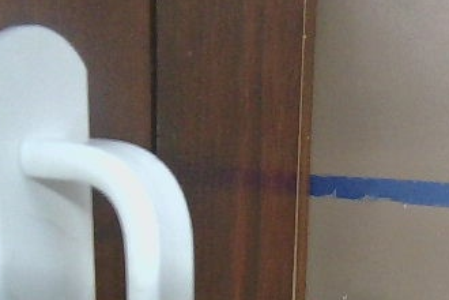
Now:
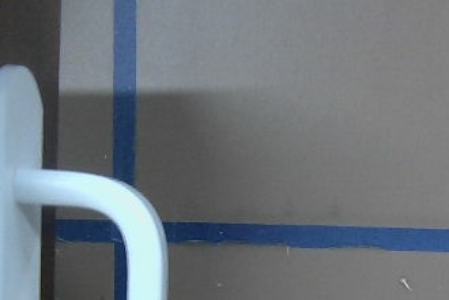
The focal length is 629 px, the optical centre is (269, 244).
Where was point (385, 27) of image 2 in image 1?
out of view
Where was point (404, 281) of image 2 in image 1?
out of view
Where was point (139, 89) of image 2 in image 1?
out of view
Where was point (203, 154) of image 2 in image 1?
out of view
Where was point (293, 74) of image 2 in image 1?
out of view
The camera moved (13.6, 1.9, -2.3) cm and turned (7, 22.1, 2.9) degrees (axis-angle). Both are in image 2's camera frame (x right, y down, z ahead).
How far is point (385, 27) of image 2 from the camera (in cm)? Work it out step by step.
Match in image 1: out of view, so can't triangulate
Depth by eye ≈ 26.2 cm
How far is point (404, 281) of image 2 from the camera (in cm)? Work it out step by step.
Match in image 1: out of view, so can't triangulate
Depth by eye ≈ 26.8 cm
